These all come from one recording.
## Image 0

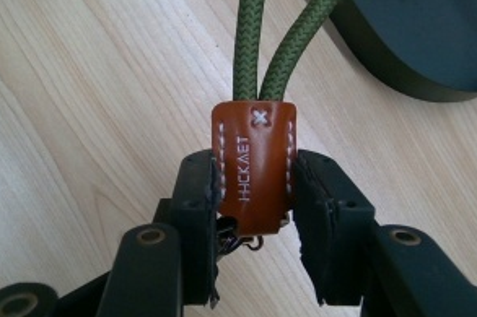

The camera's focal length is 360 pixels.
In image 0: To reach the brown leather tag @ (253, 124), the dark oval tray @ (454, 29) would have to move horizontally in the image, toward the left.
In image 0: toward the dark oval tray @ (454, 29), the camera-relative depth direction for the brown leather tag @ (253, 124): farther
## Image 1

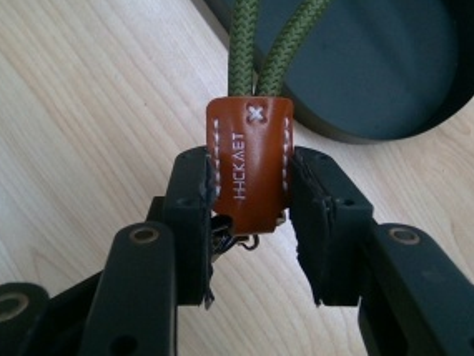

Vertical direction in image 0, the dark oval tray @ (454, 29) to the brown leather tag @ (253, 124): down.
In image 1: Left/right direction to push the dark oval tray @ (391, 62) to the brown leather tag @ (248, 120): left.
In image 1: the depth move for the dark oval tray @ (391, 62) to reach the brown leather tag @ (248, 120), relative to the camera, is closer
